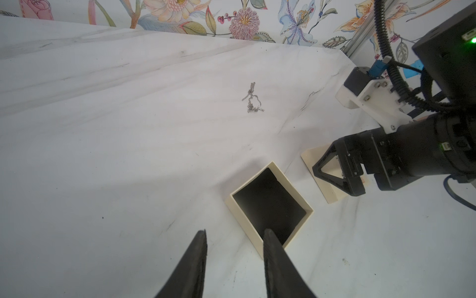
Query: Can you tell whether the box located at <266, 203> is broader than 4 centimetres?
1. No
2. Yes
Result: 2
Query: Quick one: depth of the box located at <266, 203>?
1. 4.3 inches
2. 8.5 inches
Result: 2
